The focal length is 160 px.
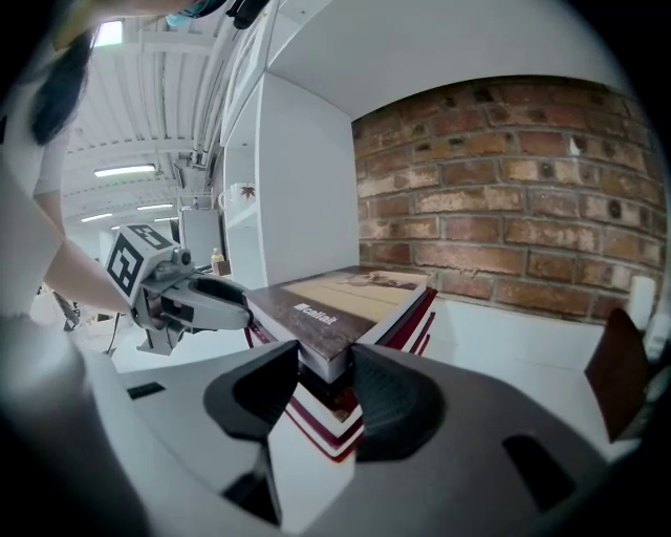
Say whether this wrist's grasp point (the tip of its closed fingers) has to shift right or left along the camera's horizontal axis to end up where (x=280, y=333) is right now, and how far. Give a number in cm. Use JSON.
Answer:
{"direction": "left", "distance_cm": 3.1}

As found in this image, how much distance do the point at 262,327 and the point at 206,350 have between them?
0.360m

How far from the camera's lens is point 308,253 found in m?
0.262

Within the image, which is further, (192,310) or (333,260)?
(333,260)

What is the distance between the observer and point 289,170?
21.8 centimetres

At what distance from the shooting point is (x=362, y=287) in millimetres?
164

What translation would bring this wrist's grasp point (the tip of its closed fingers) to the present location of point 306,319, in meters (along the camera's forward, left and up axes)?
(0.013, 0.011, 0.014)

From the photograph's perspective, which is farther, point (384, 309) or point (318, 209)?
point (318, 209)

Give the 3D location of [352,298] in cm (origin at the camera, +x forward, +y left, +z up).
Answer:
(14.5, -2.1, -2.8)

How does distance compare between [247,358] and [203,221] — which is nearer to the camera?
[247,358]

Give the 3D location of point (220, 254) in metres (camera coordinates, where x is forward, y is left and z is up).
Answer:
(1.129, 0.875, 0.116)

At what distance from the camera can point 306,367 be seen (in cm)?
10.1

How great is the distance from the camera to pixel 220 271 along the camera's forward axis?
1.009 m

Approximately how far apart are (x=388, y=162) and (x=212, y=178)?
3.750 meters

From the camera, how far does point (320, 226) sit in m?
0.273

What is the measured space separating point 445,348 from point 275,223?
1.260ft

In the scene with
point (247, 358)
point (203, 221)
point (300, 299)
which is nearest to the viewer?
point (247, 358)

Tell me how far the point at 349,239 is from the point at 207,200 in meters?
3.055

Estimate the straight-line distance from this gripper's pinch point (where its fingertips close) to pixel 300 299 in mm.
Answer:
52

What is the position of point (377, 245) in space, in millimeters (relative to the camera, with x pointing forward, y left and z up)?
(419, -131, 62)

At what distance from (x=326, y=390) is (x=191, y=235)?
8.199 ft

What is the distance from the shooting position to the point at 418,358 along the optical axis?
0.070 meters

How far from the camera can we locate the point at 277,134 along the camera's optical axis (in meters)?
0.192

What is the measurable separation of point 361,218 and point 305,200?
9.31 inches

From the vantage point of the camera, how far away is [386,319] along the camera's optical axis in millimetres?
120

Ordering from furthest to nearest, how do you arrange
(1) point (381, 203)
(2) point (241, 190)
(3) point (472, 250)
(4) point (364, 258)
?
(4) point (364, 258)
(1) point (381, 203)
(2) point (241, 190)
(3) point (472, 250)

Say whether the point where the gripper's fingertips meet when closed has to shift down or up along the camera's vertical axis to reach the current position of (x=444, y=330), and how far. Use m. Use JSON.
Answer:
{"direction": "down", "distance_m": 0.069}
